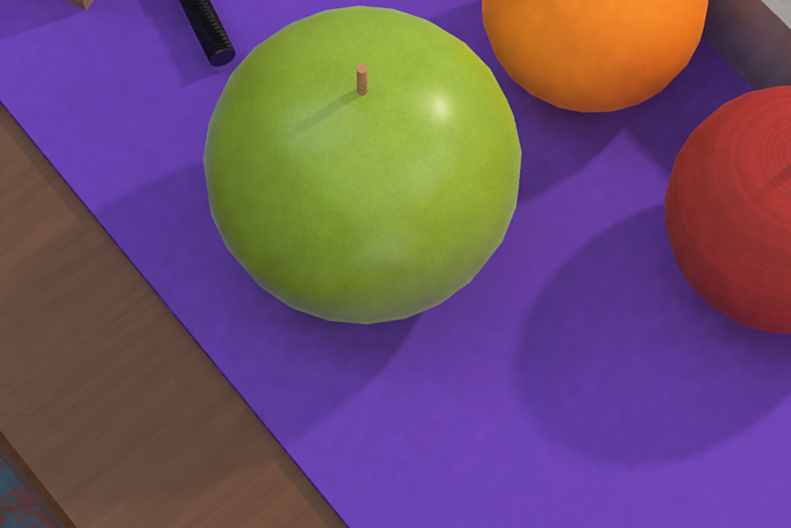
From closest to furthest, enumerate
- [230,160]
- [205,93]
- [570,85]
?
[230,160], [570,85], [205,93]

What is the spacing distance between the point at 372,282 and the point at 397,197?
0.02 metres

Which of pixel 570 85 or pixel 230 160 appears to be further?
pixel 570 85

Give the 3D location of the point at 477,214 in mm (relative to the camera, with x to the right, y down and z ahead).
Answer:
(20, -12, 492)

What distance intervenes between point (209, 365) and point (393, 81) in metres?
0.10

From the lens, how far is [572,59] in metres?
0.53

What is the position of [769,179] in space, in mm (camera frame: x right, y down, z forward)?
(90, -20, 494)

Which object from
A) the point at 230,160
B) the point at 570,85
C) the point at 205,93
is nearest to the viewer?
the point at 230,160

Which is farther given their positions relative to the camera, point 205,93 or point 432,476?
point 205,93

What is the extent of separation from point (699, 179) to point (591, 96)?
0.04m

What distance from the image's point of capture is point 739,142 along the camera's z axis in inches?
19.73

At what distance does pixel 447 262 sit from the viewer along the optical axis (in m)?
0.49

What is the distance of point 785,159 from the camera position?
495 millimetres

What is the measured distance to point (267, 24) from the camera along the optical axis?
0.58 metres

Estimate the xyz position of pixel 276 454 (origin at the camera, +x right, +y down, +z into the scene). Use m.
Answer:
(-0.030, 0.048, 0.525)

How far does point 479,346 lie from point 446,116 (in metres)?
0.07

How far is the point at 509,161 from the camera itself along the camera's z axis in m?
0.50

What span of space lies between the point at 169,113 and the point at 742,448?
179mm

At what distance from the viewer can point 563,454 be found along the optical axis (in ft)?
1.72

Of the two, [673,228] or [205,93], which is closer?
[673,228]

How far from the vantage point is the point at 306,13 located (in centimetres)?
57.9

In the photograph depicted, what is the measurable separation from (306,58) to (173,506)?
0.12m

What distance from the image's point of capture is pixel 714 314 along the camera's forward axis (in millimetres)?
540
